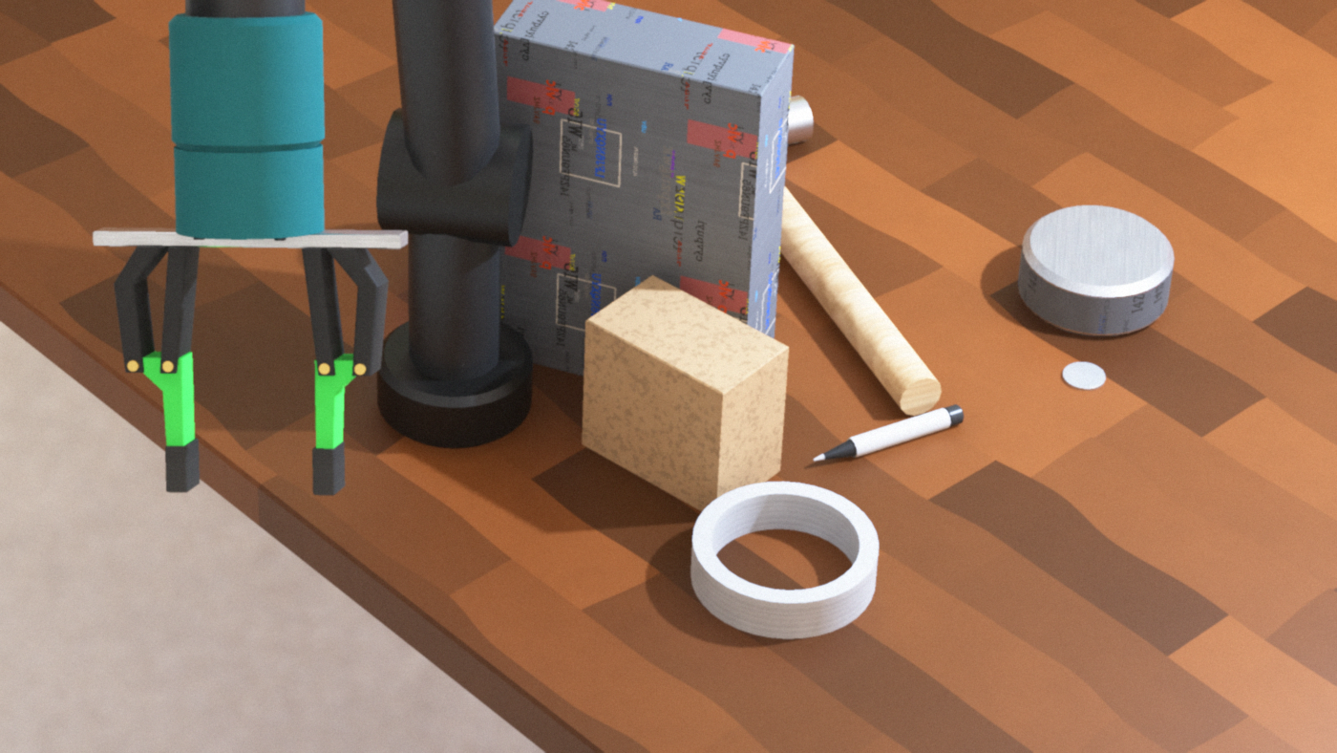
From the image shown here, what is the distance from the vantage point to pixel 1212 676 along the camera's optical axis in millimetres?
1946

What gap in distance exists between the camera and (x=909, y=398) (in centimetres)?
209.1

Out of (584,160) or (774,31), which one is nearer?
(584,160)

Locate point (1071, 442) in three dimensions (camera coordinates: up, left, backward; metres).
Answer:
(-0.036, -0.217, -2.088)

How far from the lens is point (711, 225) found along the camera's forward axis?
2.025 metres

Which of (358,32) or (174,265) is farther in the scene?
(358,32)

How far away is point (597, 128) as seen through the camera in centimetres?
201.5

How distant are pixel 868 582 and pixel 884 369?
0.573 feet

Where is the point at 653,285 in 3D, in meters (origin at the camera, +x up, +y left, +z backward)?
(0.048, 0.008, -2.045)

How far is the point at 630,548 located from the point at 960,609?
0.173 m

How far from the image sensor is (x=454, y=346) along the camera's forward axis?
204.0cm

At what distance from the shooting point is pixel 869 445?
206.8 cm

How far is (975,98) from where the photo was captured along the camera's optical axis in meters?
2.346

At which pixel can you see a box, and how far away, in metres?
(683, 394), 1.995 metres

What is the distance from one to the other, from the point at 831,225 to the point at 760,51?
257 mm

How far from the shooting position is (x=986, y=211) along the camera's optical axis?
7.396ft

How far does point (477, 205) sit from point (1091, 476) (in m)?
0.363

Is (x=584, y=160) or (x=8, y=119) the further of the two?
(x=8, y=119)

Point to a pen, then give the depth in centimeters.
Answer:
(896,433), 207.4 centimeters
